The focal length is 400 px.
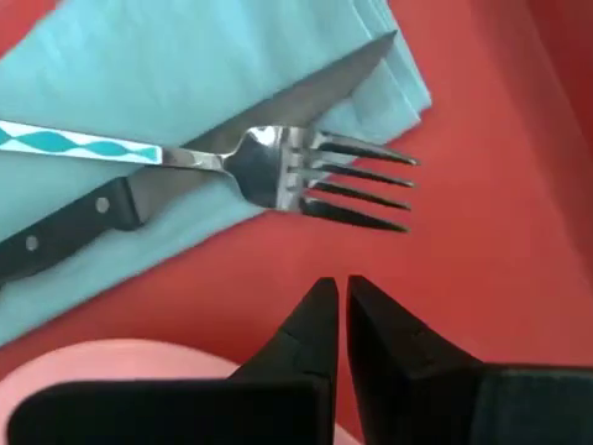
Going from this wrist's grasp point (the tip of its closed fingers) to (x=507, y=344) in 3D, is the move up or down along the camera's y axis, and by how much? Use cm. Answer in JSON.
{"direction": "down", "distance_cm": 1.9}

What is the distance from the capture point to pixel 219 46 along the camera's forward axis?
14.4cm

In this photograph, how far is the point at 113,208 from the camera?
0.155 m

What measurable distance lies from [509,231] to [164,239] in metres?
0.120

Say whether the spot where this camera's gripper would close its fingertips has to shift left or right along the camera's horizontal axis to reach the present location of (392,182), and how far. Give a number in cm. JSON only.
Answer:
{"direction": "right", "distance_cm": 2.0}

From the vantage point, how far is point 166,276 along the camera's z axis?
0.522 ft

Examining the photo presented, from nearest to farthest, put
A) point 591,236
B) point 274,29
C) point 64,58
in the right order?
point 591,236 → point 274,29 → point 64,58

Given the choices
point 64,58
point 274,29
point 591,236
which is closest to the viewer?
point 591,236

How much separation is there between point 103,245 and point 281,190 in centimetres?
8.0

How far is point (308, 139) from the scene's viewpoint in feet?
0.438

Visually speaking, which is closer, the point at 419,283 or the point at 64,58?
the point at 419,283

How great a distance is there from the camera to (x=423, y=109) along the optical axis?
127 millimetres

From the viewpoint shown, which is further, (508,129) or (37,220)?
(37,220)

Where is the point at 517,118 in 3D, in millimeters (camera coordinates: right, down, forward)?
(66, -31, 120)

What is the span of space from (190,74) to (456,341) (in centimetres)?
13.1

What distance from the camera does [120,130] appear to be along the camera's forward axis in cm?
16.0

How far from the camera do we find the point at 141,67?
0.510 ft

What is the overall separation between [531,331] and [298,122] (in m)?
0.098

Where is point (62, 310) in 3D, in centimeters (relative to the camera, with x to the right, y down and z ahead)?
(-10.0, 3.8, 17.2)

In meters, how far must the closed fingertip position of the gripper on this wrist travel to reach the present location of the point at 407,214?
0.039

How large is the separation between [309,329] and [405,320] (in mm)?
19

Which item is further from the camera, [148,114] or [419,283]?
[148,114]

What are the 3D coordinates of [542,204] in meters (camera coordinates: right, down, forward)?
(0.073, -0.005, 0.118)

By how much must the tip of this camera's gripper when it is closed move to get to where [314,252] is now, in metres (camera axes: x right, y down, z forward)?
(-0.005, -0.008, 0.031)

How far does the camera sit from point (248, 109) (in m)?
0.139

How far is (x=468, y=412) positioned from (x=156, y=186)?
0.136 metres

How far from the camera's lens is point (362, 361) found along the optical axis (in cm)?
8.1
